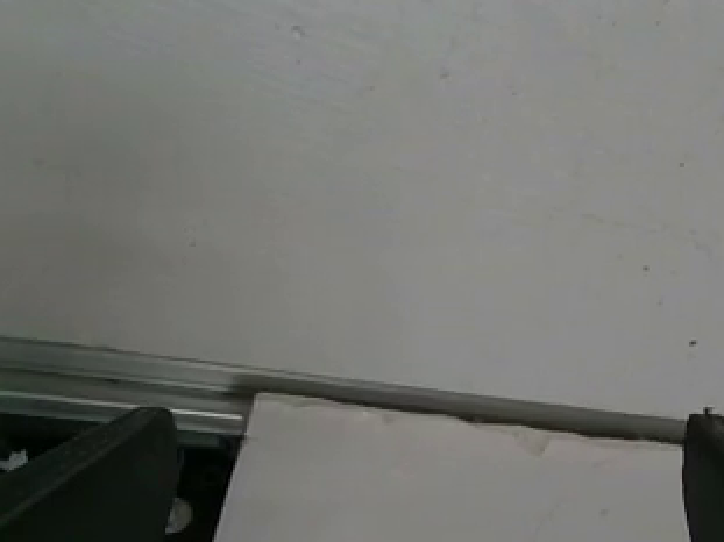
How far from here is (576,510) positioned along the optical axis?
0.448m

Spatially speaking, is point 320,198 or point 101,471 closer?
point 101,471

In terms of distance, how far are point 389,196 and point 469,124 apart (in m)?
0.040

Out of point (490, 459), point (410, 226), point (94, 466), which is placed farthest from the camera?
point (490, 459)

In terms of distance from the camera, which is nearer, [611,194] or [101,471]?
[101,471]

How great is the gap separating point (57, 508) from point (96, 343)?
0.812 feet

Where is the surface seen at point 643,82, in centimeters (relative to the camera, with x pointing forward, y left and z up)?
(34.9, -10.9, 7.3)

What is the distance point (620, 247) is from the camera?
38.4 centimetres

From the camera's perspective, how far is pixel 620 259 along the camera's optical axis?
0.386 meters

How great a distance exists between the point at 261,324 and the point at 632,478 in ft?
0.691

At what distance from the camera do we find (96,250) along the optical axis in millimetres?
333

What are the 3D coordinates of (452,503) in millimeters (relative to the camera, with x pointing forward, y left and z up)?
(426, -43, -110)

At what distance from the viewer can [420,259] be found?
364mm

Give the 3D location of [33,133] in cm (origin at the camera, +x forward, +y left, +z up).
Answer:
(31.0, 10.5, 4.4)

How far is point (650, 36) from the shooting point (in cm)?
34.1

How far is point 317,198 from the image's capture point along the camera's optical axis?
1.125ft

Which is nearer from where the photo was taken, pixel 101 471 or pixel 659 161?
pixel 101 471

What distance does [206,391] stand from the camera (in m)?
0.372

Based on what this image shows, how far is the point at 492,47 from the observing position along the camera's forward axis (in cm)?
33.0

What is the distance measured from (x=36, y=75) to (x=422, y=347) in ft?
0.585

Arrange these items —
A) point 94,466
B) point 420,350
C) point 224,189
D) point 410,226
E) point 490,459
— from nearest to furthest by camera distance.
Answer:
1. point 94,466
2. point 224,189
3. point 410,226
4. point 420,350
5. point 490,459

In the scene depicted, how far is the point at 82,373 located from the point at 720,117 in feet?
0.890

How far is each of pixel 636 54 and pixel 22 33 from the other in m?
0.213
